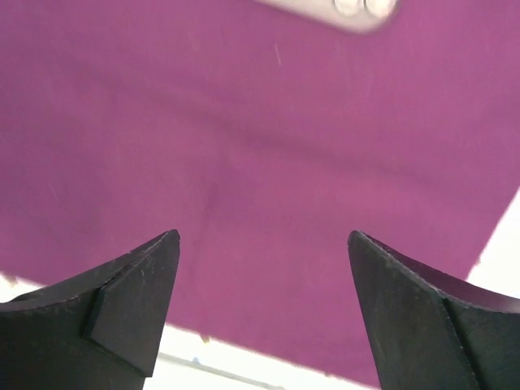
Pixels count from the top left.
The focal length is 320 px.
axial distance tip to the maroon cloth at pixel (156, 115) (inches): 7.5
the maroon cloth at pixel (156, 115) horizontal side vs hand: left
